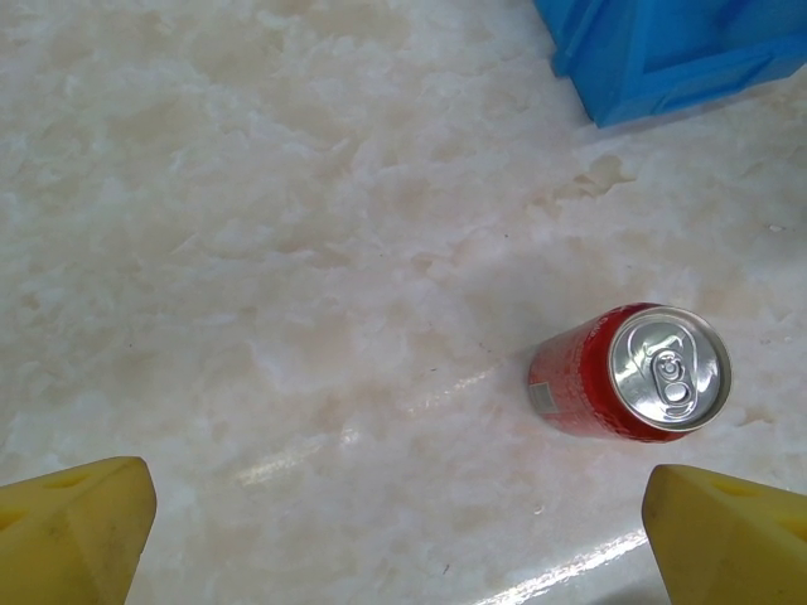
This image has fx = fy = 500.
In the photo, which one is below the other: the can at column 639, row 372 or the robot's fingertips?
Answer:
The robot's fingertips.
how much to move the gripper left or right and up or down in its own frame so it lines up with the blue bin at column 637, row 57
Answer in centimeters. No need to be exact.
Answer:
Right 14 centimeters, up 8 centimeters.
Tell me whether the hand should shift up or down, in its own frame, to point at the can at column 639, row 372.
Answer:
Down.
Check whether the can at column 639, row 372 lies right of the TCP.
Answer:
Yes.
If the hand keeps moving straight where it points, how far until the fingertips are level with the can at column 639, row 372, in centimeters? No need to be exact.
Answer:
About 11 centimeters.
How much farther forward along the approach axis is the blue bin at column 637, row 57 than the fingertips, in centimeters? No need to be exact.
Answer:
About 26 centimeters.
